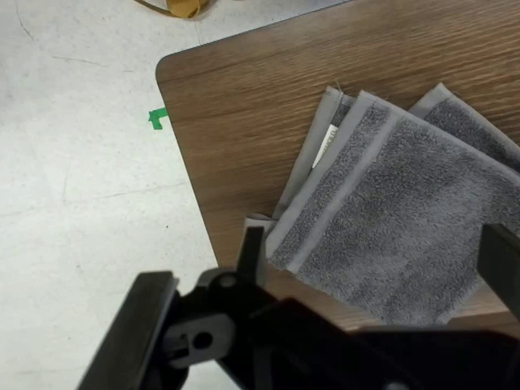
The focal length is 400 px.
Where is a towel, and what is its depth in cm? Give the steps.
Pixel: (373, 237)
Edges: (356, 305), (463, 141)
Apparent span = √((463 - 356)² + (305 - 141)²) = 196 px
Actual span ≈ 17.2 cm
Depth = focal length · actual span / apparent span = 400 · 17.2 / 196 = 35.1 cm
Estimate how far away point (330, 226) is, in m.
0.345
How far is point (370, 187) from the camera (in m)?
0.329
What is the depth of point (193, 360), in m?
0.113
